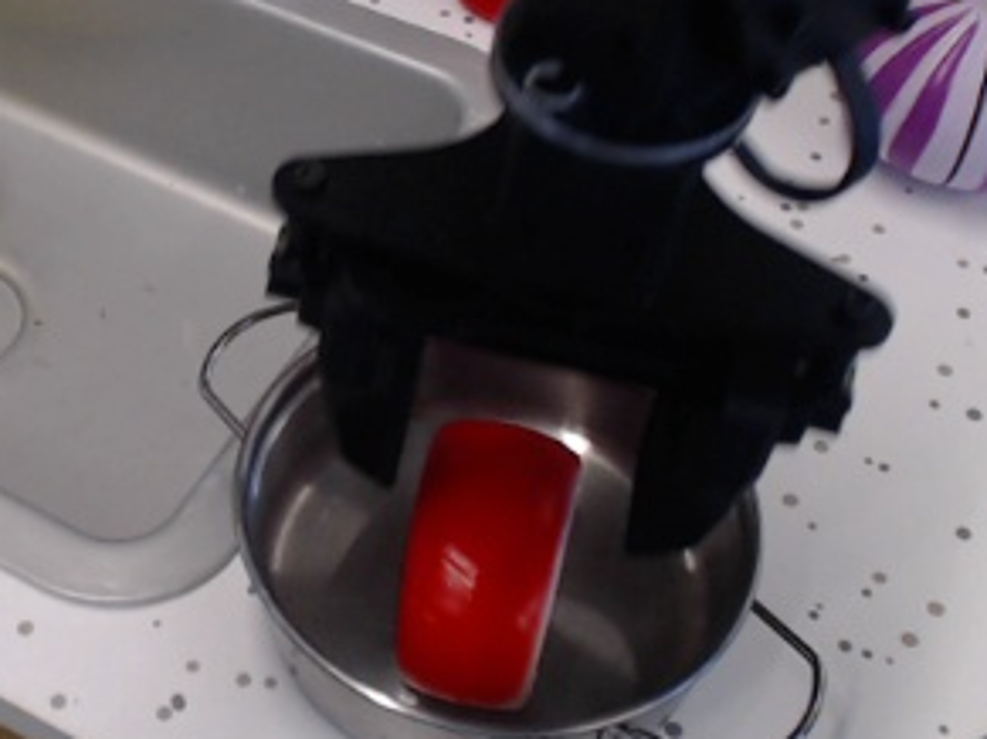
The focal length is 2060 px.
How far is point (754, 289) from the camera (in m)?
0.34
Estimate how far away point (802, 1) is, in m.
0.28
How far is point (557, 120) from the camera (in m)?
0.30
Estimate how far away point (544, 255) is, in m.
0.33
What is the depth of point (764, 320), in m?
0.33
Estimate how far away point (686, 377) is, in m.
0.35
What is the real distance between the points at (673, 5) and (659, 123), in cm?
2.5
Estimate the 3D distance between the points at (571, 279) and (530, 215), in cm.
1.6
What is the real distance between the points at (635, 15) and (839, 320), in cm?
8.0
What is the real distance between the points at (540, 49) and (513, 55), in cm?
0.4
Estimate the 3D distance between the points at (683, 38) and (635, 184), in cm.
3.5
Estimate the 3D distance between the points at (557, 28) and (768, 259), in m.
0.07
